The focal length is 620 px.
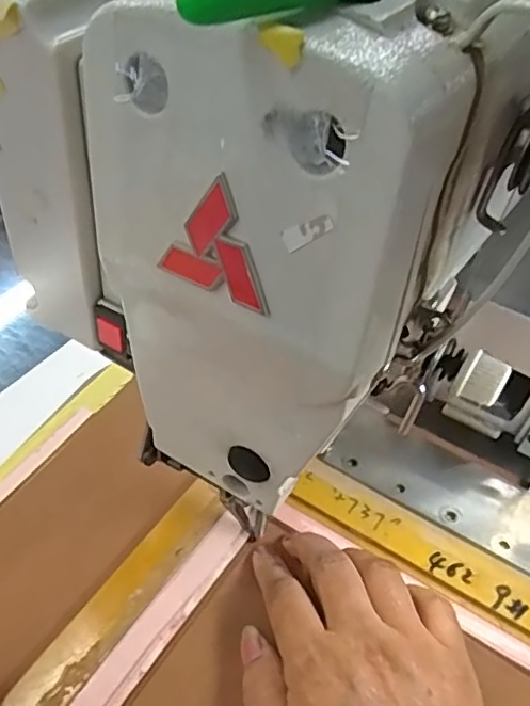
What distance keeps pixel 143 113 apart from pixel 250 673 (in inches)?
9.19

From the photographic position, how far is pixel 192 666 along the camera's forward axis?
0.922 feet

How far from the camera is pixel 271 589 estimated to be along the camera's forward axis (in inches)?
11.26

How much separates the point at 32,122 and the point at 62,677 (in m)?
0.231

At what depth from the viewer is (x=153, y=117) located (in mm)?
168

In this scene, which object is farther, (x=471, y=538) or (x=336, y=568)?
(x=471, y=538)

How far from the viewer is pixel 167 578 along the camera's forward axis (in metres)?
0.307

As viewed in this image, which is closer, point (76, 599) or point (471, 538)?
point (76, 599)

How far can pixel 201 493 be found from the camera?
1.130ft

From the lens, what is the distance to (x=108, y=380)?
1.322 ft

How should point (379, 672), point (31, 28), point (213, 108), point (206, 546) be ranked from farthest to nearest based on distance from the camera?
point (206, 546), point (379, 672), point (31, 28), point (213, 108)

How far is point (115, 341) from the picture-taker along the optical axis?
0.242 meters

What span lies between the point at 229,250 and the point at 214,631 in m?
0.204

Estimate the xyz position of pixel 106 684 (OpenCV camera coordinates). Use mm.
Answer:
(-72, 151, 266)

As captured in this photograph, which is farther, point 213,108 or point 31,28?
point 31,28

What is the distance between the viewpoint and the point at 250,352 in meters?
0.190

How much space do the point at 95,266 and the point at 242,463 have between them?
93 mm

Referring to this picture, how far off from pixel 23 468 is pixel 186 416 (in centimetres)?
15.2

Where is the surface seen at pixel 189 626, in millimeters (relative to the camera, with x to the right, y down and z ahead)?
(-37, 135, 293)

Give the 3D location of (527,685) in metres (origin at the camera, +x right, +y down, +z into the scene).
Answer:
(0.123, 0.156, 0.288)

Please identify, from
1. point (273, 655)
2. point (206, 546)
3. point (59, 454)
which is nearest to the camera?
point (273, 655)

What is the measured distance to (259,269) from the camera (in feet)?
0.562
